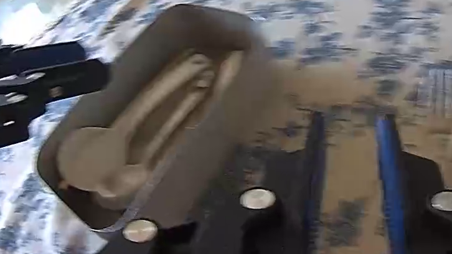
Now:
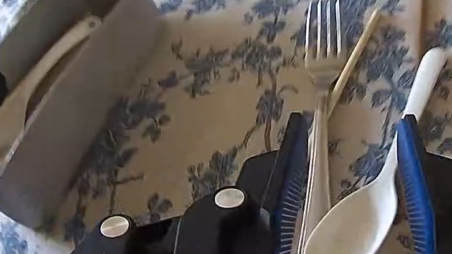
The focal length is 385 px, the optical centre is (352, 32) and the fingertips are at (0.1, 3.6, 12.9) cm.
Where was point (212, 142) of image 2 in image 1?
[338, 191]
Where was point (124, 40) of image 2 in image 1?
[246, 90]
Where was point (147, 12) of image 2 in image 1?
[263, 60]
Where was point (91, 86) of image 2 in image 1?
[217, 134]
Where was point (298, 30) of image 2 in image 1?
[411, 91]
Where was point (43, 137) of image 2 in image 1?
[174, 181]
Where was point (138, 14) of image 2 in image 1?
[258, 64]
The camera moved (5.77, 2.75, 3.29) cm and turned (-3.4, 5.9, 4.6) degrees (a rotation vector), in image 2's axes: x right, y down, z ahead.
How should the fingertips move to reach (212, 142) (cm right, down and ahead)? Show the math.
Match in image 1: (338, 191)
Lens distortion: too large to triangulate
Estimated depth ≈ 21.1 cm
Right of the camera ≈ -8.3 cm
Down from the camera ≈ 6.5 cm
From the fingertips = (right, down, depth) - fingertips = (-8.3, 6.5, 21.1) - (0.1, 3.6, 12.9) = (-8.4, 2.9, 8.2) cm
Between the fingers? no
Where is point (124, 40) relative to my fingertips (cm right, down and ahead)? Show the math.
Match in image 1: (246, 90)
Lens distortion: too large to triangulate
Estimated depth ≈ 23.7 cm
Right of the camera ≈ -16.1 cm
Down from the camera ≈ 0.6 cm
From the fingertips = (right, down, depth) - fingertips = (-16.1, 0.6, 23.7) - (0.1, 3.6, 12.9) = (-16.2, -3.0, 10.8) cm
Between the fingers? no
